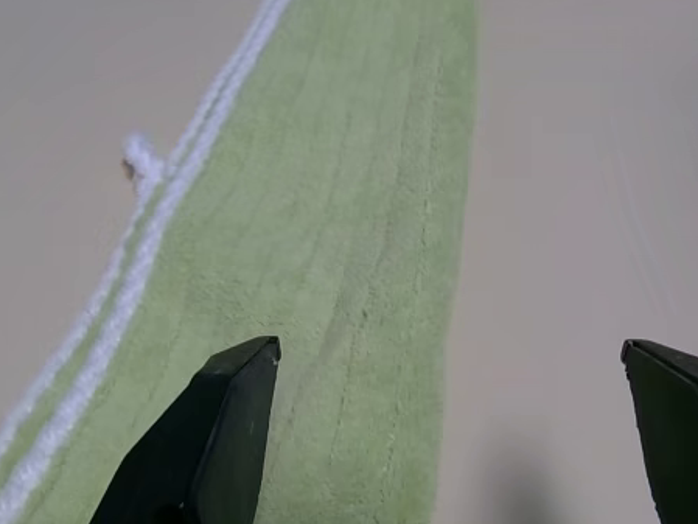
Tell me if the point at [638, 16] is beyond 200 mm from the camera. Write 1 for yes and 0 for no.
1
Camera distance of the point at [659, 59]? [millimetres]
293 mm from the camera.
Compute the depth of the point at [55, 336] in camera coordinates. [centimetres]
Depth: 20.4 cm.
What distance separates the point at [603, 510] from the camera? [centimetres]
15.1 cm.
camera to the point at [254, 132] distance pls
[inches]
Looks like 10.2 in.
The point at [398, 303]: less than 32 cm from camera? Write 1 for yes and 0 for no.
1
